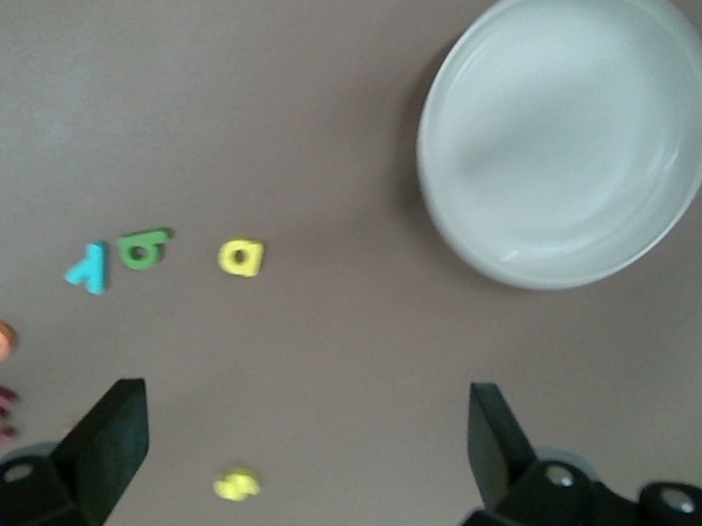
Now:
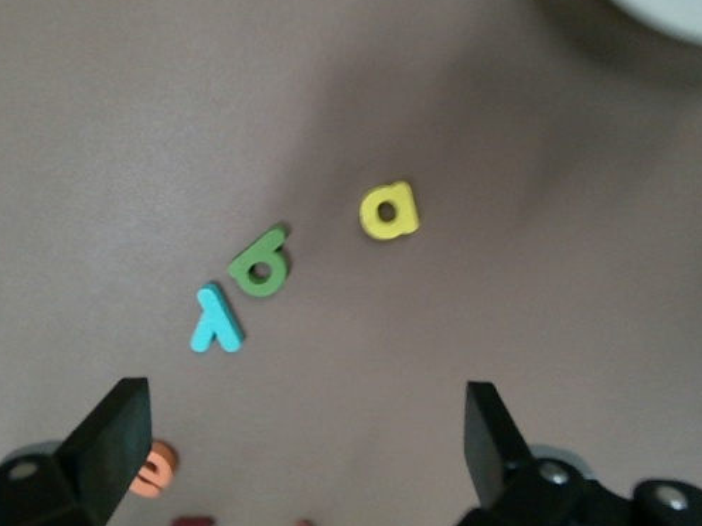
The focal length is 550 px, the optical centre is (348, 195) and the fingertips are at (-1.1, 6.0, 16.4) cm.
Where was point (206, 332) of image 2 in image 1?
[81, 272]
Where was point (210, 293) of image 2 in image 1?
[97, 249]
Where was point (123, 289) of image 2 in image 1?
[37, 214]
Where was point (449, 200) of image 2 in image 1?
[283, 267]
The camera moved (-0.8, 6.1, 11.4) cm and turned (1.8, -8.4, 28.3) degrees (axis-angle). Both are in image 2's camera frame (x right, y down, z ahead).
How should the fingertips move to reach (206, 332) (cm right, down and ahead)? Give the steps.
Same point in image 1: (81, 272)
Lens distortion: small
Corrected for the turn = (81, 272) rotated by (-1.8, 8.4, -28.3) degrees = (238, 378)
Shift in y = 378 − 332 = 46 px
Pixels from centre = 378 − 195 = 183 px
Depth = (focal length × move down − pixels from centre × move ahead) ÷ shift = (550 × 6.1 − 183 × 11.4) ÷ 46 = (3355 − 2086.2) ÷ 46 = 1268.8 ÷ 46 = 27.6 cm
Right of the camera = (x − centre x) × depth ÷ focal length = (206 − 348) × 27.6 ÷ 550 = -7.1 cm
Down from the camera = (y − centre y) × depth ÷ focal length = (332 − 195) × 27.6 ÷ 550 = 6.9 cm
Offset = (right, down, depth) − fingertips = (-7.1, 6.9, 27.6) − (-1.1, 6.0, 16.4) = (-6.0, 0.9, 11.2) cm
Would closing now pinch that exact spot? no
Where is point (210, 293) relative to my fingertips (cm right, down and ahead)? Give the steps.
Same point in image 1: (97, 249)
Lens distortion: small
Corrected for the turn = (97, 249) rotated by (-1.8, 8.4, -28.3) degrees = (241, 352)
Shift in y = 352 − 293 = 59 px
Pixels from centre = 352 − 195 = 157 px
Depth = (focal length × move down − pixels from centre × move ahead) ÷ shift = (550 × 6.1 − 157 × 11.4) ÷ 59 = (3355 − 1789.8) ÷ 59 = 1565.2 ÷ 59 = 26.5 cm
Right of the camera = (x − centre x) × depth ÷ focal length = (210 − 348) × 26.5 ÷ 550 = -6.6 cm
Down from the camera = (y − centre y) × depth ÷ focal length = (293 − 195) × 26.5 ÷ 550 = 4.7 cm
Offset = (right, down, depth) − fingertips = (-6.6, 4.7, 26.5) − (-1.1, 6.0, 16.4) = (-5.5, -1.3, 10.1) cm
Would closing now pinch that exact spot? no
